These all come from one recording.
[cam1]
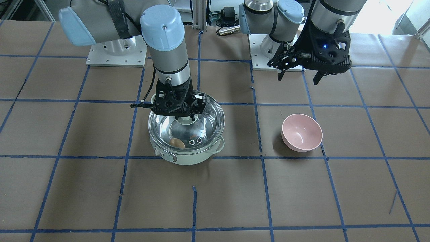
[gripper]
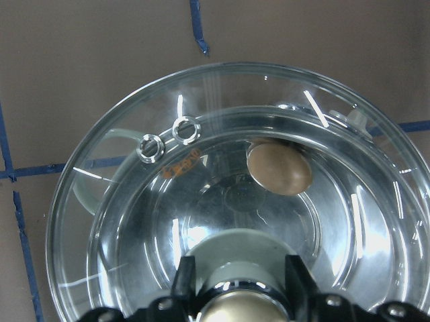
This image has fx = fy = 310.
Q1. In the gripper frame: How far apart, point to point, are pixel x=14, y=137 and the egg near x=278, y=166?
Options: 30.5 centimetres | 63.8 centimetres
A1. 30.5 centimetres

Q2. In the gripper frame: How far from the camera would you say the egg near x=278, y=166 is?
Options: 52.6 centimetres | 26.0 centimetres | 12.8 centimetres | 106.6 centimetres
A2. 26.0 centimetres

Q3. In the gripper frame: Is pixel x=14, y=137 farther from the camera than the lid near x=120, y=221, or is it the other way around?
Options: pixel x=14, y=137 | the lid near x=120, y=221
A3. pixel x=14, y=137

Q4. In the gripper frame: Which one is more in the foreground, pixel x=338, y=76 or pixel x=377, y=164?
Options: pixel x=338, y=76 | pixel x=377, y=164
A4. pixel x=377, y=164

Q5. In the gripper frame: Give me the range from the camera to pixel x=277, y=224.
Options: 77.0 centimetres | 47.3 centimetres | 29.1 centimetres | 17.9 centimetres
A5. 29.1 centimetres

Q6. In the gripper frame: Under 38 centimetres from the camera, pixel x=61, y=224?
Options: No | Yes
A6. Yes

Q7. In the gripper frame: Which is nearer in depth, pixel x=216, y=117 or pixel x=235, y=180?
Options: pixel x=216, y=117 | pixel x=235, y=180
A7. pixel x=216, y=117

